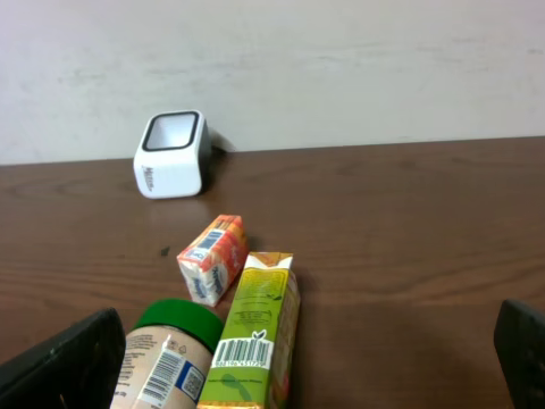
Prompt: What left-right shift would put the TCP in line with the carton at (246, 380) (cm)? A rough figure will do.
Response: 3 centimetres to the left or so.

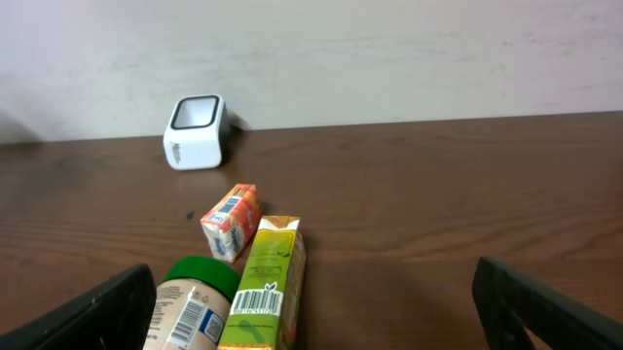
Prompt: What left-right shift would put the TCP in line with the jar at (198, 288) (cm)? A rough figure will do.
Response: 8 centimetres to the left or so.

